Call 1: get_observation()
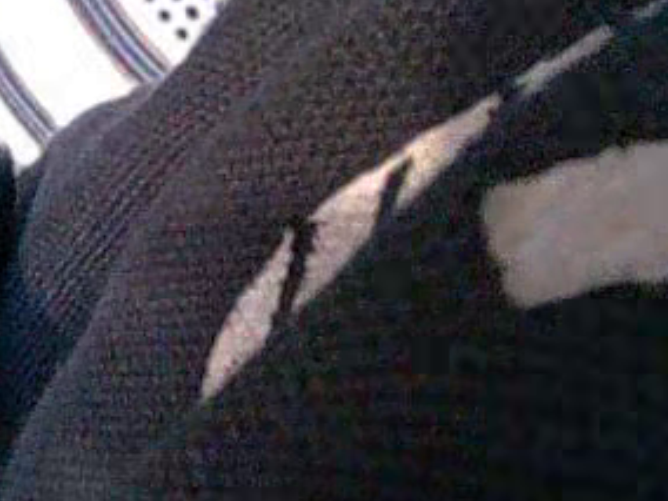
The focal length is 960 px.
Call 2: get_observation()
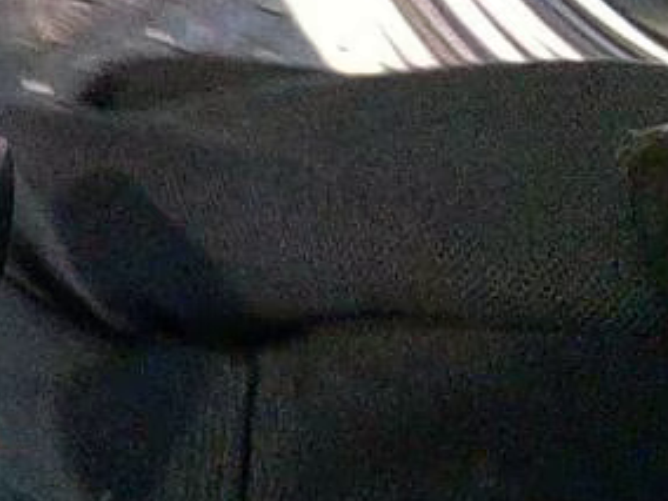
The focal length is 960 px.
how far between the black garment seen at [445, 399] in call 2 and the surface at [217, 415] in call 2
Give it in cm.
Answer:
Roughly 2.5 centimetres in a straight line.
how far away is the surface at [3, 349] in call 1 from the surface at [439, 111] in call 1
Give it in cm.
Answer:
Close to 4.0 centimetres.
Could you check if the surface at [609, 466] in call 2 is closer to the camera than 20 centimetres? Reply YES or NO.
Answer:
YES
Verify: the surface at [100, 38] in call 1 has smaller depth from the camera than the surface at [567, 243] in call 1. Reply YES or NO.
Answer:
NO
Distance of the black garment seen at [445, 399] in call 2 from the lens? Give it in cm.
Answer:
10.6 centimetres from the camera.
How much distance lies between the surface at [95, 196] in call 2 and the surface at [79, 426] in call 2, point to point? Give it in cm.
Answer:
3.3 centimetres or so.
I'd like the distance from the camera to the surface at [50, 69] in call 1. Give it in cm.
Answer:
48.0 centimetres from the camera.
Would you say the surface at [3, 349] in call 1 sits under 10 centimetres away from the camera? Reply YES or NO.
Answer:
YES
